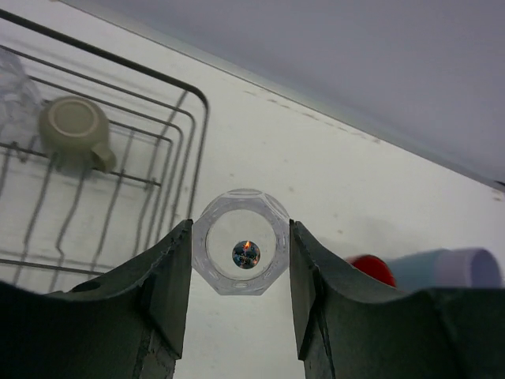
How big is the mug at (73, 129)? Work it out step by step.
Physical span ≈ 6.4 cm
Opposite edges: (67, 96), (81, 163)
Span in pixels = sqrt((81 - 67)^2 + (163 - 96)^2) = 68 px
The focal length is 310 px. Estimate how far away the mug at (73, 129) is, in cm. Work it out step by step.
Depth = focal length * physical span / span in pixels = 310 * 6.4 / 68 = 29.2 cm
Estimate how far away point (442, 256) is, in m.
0.414
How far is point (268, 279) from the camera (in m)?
0.147
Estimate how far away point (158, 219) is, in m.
0.373
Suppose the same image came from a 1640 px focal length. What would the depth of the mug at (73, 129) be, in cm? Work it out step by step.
Depth = focal length * physical span / span in pixels = 1640 * 6.4 / 68 = 154.4 cm
